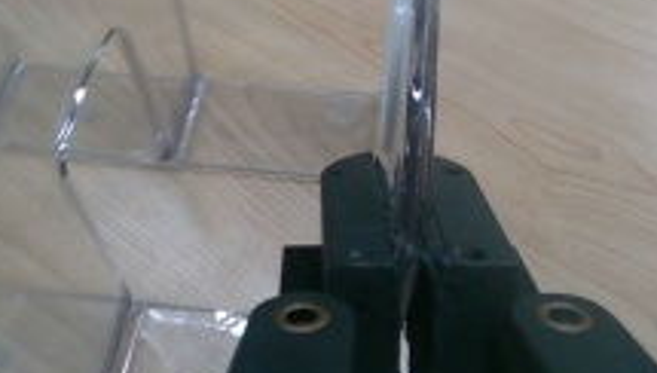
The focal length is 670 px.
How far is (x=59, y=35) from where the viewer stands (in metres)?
0.29

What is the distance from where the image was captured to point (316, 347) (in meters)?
0.07

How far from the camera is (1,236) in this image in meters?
0.23

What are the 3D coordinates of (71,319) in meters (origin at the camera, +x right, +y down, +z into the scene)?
(-0.083, 0.043, 0.216)

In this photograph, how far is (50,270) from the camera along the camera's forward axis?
225 mm

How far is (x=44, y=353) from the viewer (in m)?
0.21

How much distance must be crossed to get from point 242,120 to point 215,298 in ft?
0.24

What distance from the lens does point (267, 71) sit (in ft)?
0.90

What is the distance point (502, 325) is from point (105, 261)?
0.597 ft

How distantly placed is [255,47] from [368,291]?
0.22 metres

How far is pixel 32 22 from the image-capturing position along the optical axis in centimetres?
29.0

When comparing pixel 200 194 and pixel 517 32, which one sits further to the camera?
pixel 517 32

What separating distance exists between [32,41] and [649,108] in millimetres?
257

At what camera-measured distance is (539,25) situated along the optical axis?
28.7cm

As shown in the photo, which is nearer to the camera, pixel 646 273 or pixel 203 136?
pixel 646 273

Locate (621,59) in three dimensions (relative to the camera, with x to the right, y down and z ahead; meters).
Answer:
(0.123, -0.053, 0.275)
